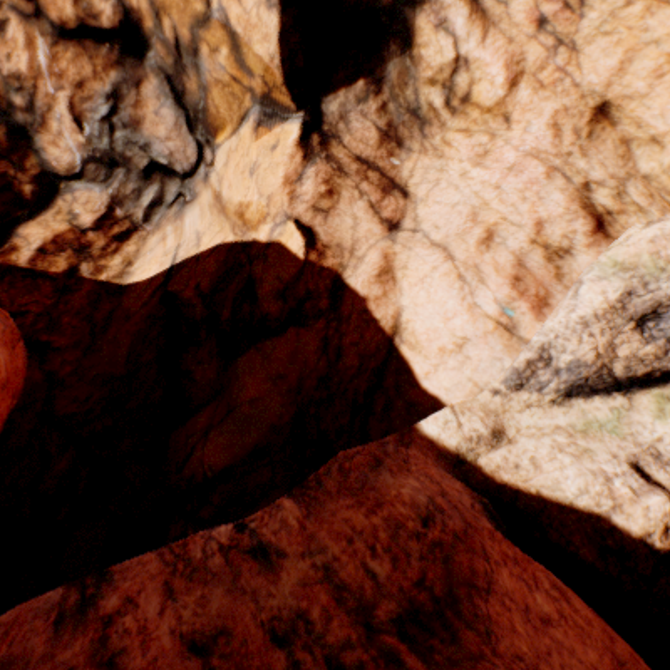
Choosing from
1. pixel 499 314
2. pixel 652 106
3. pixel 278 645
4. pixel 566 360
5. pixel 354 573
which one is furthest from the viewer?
pixel 652 106

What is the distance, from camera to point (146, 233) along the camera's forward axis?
13.7 meters

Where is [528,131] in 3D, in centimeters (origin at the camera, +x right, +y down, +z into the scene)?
(356, -378, 961)

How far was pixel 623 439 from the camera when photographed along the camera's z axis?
6.66 m

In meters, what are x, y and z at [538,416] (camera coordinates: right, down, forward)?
(2.54, 0.97, 7.01)

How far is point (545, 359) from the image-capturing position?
6.93m

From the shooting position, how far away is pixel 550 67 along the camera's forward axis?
961cm

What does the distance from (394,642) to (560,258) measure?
6658 mm

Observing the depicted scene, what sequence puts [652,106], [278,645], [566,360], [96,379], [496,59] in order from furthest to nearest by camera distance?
[96,379], [496,59], [652,106], [566,360], [278,645]

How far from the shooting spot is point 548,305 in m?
8.62

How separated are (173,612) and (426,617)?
81.5 inches

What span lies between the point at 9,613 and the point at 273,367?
14.8 feet

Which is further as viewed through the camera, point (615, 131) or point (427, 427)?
point (615, 131)

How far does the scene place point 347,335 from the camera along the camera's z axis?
28.9ft

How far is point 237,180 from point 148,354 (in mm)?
4153

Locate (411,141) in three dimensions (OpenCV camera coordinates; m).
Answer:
(1.60, -4.13, 10.97)

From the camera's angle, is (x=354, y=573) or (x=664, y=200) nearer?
(x=354, y=573)

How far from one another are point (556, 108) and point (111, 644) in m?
10.1

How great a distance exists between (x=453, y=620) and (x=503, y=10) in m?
10.4

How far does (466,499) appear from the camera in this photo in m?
5.73

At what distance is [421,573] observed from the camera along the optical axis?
458 centimetres

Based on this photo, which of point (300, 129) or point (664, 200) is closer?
point (664, 200)

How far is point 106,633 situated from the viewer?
15.5 feet
